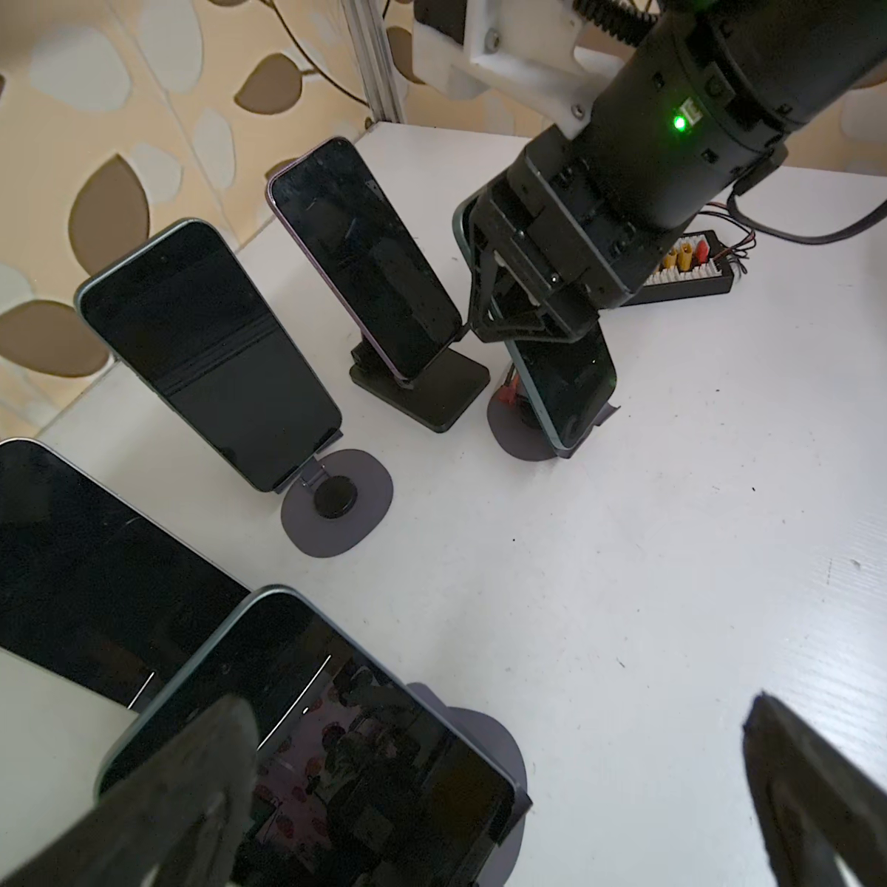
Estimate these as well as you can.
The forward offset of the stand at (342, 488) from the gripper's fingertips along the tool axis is 261 mm.
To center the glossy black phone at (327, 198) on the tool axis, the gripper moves 109 mm to the left and 75 mm up.
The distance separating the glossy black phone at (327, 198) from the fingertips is 322 mm.
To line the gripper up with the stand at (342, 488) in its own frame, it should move 117 mm to the left and 110 mm down.
